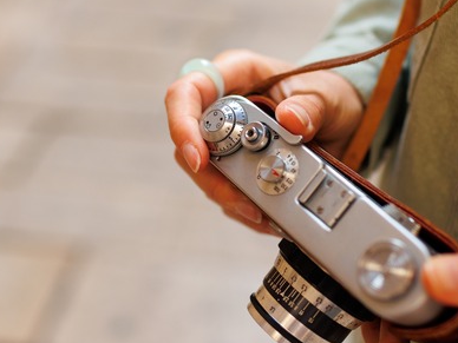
1. I'd like the distance from the camera to the silver film camera. Give it in metres. Format: JSON
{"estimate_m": 0.460}
2. Compute the depth of the camera lens in camera coordinates. Give it in metres. Format: JSON
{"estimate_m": 0.491}
3. Please, the length of the silver film camera (metres)? Format: JSON
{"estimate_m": 0.128}
4. dist the camera lens near <305, 307> to the silver film camera near <318, 235> (metres)? Format: JSON
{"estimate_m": 0.046}
